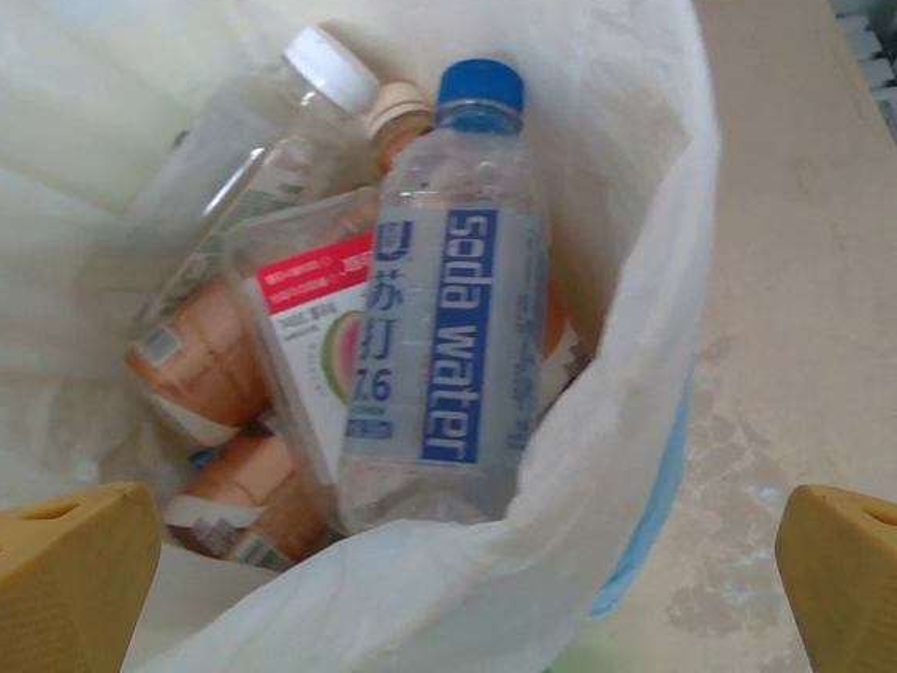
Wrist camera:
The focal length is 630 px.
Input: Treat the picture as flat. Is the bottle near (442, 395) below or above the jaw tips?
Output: Above
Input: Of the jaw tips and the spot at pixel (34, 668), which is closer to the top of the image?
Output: The jaw tips
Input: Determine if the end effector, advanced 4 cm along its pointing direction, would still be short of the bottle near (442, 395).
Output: Yes
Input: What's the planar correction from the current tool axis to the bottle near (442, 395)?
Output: Left 0.7 cm, down 3.1 cm
